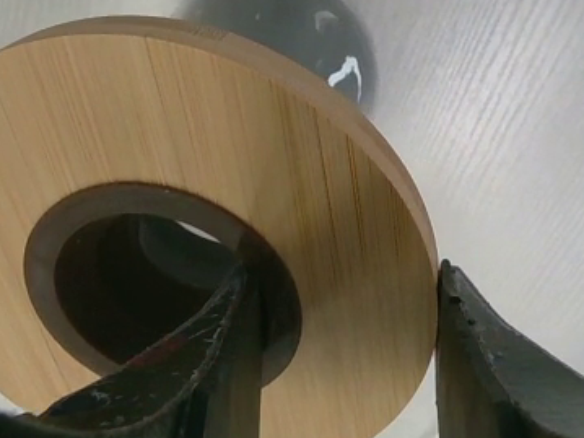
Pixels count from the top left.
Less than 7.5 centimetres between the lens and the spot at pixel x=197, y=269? Nope.
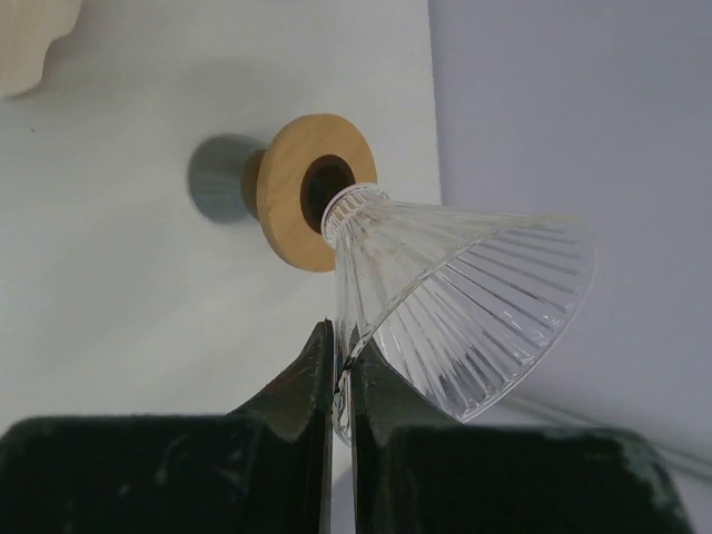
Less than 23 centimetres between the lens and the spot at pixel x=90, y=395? Nope.
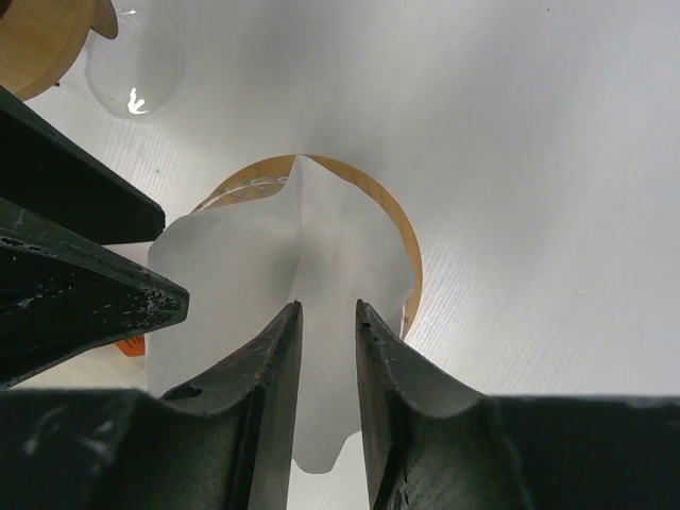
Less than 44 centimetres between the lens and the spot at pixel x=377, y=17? Yep.
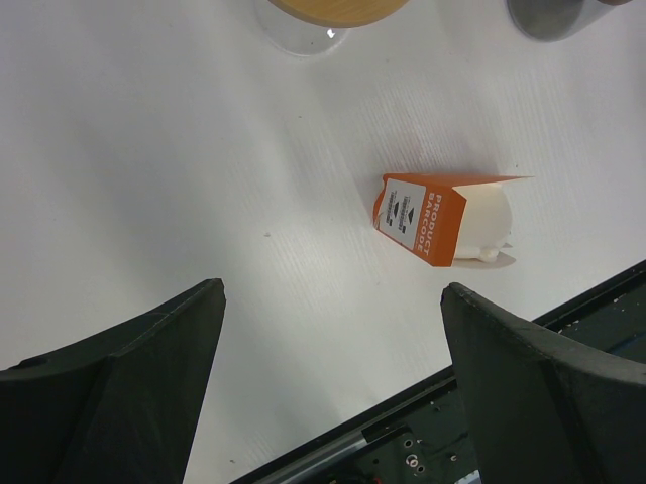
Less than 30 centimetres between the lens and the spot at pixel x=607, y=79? Nope.
